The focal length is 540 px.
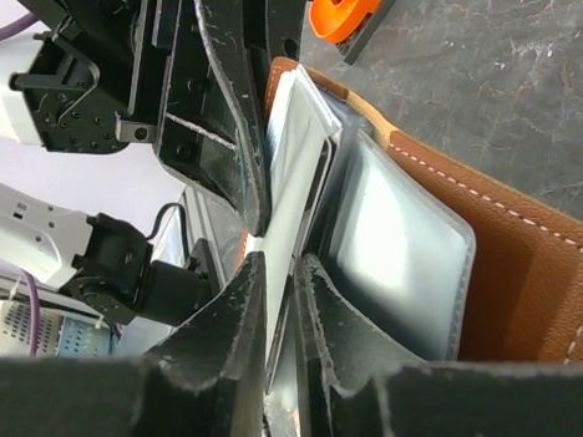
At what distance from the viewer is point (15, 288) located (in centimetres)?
84.7

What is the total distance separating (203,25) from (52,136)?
0.605 ft

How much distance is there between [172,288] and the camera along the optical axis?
1.844 feet

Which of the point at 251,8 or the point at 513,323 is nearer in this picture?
the point at 513,323

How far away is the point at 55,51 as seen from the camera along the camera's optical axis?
33.7 cm

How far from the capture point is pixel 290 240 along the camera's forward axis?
6.22 inches

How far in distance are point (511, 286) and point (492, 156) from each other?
205 mm

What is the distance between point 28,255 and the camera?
47.6cm

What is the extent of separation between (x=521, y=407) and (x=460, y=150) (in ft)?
0.98

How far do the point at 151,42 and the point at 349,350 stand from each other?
0.19m

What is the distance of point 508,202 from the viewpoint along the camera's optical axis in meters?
0.10

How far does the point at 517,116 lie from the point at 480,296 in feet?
0.68

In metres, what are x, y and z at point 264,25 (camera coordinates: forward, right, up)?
(0.218, -0.011, 0.079)

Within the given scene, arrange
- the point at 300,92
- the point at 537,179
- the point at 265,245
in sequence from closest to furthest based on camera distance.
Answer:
the point at 300,92, the point at 265,245, the point at 537,179

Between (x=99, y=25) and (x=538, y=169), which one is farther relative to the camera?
(x=99, y=25)

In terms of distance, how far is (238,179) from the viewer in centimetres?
20.4

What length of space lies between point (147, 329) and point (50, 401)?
2.515 feet

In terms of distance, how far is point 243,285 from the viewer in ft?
0.38

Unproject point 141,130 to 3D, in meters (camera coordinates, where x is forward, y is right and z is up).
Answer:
(0.245, -0.069, 0.041)

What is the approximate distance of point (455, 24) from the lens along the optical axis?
0.36 metres

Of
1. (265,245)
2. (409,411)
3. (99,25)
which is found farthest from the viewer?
(99,25)

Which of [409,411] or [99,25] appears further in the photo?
[99,25]

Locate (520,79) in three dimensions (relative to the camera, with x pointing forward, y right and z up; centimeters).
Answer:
(29.0, 12.4, 7.6)
